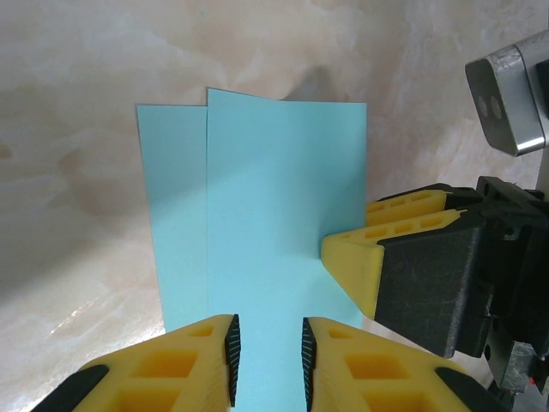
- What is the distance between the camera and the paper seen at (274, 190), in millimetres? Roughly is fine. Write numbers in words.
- One hundred fifty-eight millimetres
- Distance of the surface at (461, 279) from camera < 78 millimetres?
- Nope
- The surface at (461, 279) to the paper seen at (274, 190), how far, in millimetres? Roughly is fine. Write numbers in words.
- Eighty-five millimetres
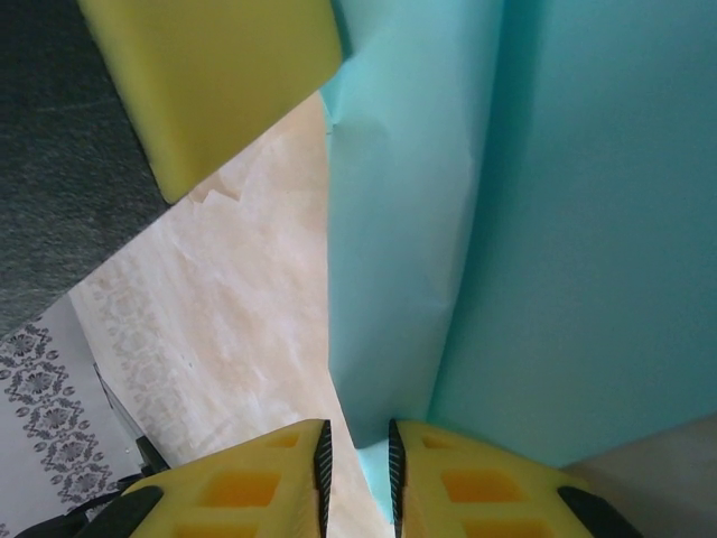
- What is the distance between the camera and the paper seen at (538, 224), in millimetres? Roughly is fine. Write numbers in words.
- Sixty-two millimetres
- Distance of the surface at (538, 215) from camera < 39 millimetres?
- Nope
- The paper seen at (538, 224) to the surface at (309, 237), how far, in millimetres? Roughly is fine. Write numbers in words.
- Fifty-seven millimetres
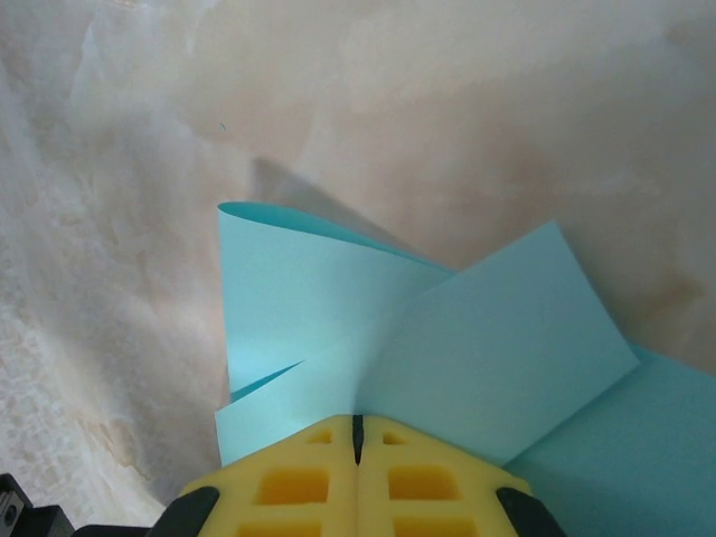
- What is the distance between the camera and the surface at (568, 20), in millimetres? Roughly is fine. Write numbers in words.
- Fifty-three millimetres
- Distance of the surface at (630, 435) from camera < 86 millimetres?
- Yep
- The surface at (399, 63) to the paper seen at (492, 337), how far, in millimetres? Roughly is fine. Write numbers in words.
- Forty-five millimetres
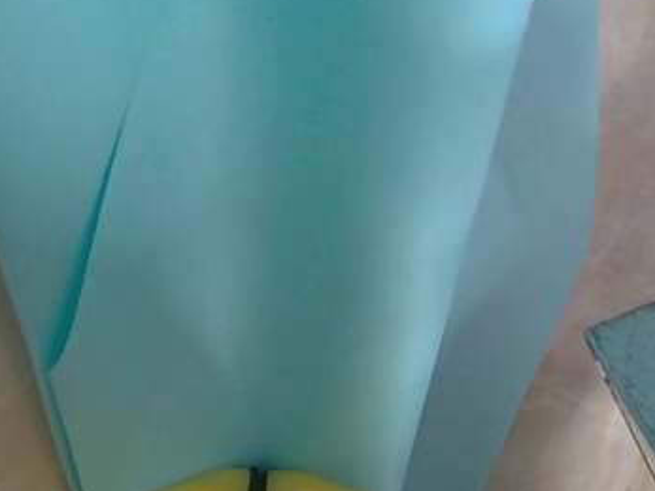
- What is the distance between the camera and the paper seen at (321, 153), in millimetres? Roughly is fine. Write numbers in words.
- Eighty-two millimetres
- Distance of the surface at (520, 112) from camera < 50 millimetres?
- Nope
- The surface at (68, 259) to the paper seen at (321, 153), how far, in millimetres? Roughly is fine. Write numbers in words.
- Thirty millimetres
